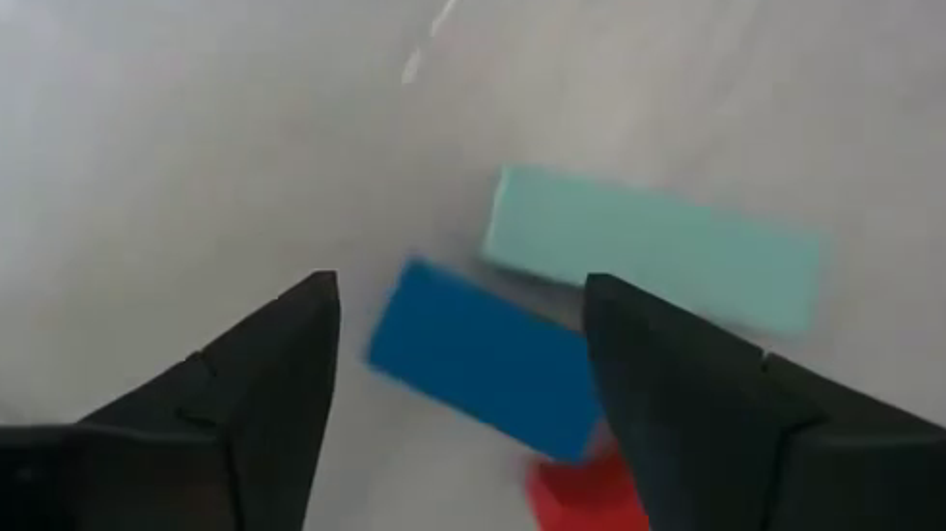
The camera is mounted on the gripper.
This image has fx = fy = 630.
1. If objects in the photo were listed from top to bottom, which of the mint block at (655, 246) or the red block at (595, 491) would come later?
the red block
2. To move the mint block at (655, 246) to the centre of the picture, should it be slid left or right?
left
3. Sweeping a vertical line from the image's left edge toward its right, would it reach the blue block at (483, 358) before the mint block at (655, 246)?
yes
4. If the red block at (595, 491) slid straight away from the gripper, which way would it move across this image, left or right?
right
5. To crop the mint block at (655, 246) out of the photo while keeping the blue block at (483, 358), which edge should you trim from: top or bottom?
top
